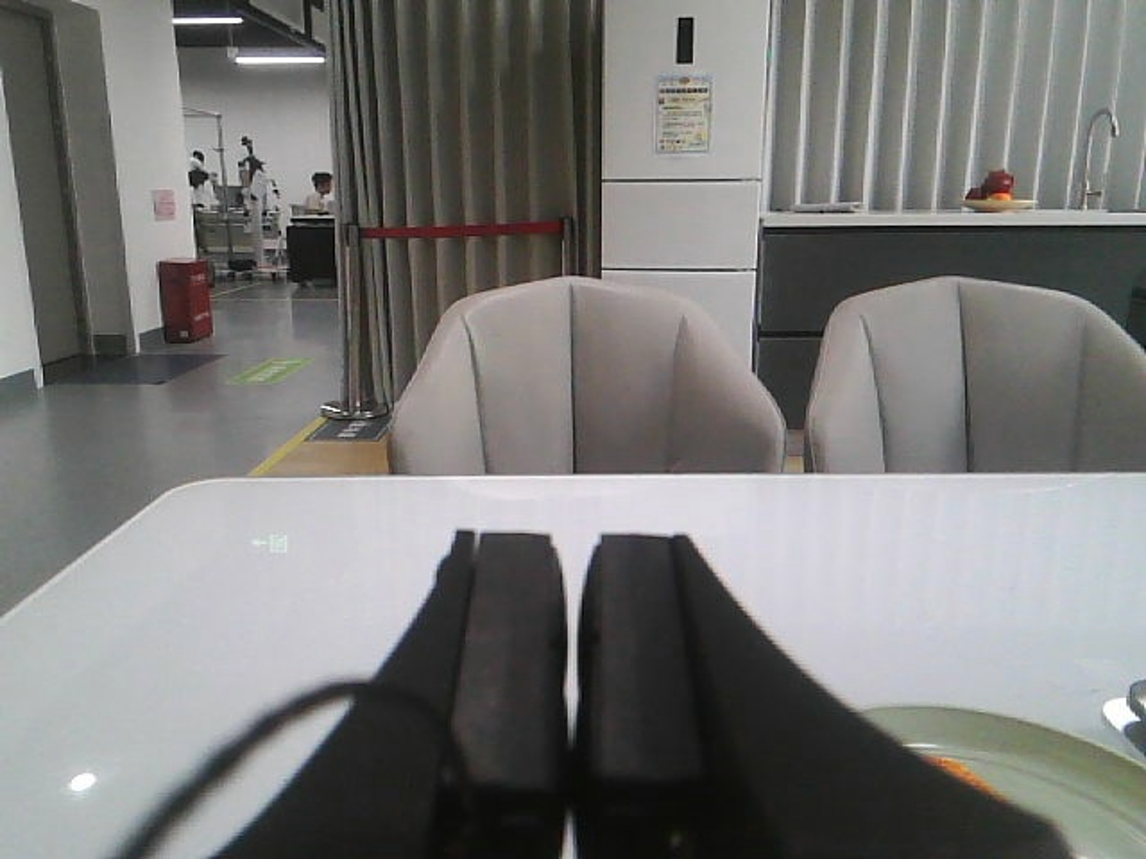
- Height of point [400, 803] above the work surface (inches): 9.5
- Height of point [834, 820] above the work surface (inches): 9.6
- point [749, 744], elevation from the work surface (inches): 9.6
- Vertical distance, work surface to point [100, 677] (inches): 0.0
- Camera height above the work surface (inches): 11.3
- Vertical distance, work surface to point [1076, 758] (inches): 1.0
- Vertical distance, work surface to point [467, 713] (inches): 9.5
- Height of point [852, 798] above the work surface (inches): 9.6
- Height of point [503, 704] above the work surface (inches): 9.5
